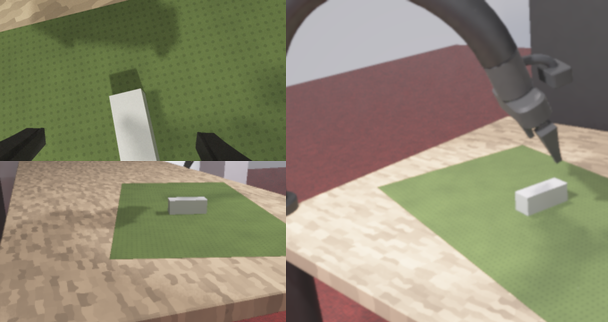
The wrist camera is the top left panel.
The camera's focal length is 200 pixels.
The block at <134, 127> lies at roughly seventeen centimetres from the camera.
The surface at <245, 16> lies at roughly twenty-one centimetres from the camera.
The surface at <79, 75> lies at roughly twenty-two centimetres from the camera.
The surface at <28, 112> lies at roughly twenty-two centimetres from the camera.
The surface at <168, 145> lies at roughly twenty centimetres from the camera.
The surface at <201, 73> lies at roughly twenty-one centimetres from the camera.
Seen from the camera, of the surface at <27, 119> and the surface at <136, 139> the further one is the surface at <27, 119>.
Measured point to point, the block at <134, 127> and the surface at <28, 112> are thirteen centimetres apart.
